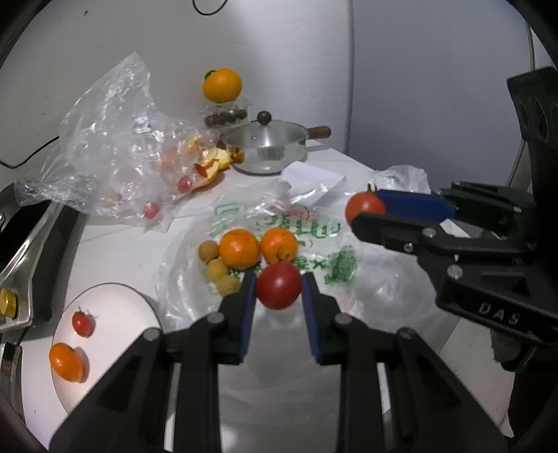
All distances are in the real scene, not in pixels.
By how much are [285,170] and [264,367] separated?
0.212 meters

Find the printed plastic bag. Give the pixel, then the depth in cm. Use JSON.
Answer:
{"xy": [314, 230], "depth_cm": 27.4}

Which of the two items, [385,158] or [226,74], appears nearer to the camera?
[226,74]

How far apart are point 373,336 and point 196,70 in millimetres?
650

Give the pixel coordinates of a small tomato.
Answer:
[83,324]

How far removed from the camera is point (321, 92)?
0.675 meters

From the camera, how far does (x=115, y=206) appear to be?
0.285 meters

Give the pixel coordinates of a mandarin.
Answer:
(67, 362)

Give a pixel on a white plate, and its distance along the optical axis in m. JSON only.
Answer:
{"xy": [115, 306], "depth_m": 0.176}

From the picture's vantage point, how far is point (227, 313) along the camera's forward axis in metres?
0.085

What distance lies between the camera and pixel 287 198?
0.817ft

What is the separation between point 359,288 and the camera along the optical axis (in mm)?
205

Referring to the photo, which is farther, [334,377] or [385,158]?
[385,158]

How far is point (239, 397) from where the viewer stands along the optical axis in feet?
0.434

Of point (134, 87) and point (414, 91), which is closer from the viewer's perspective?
point (134, 87)

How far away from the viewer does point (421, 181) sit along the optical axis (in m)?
0.231

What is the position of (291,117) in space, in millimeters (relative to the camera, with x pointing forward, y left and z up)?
(682, -49, 378)

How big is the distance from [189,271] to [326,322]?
158 mm

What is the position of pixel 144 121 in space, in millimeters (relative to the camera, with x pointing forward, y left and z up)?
(267, 216, 168)

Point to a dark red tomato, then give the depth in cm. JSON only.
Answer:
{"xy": [279, 285], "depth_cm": 11.1}

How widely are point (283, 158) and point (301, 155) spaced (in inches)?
1.77

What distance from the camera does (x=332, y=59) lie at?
1.985ft
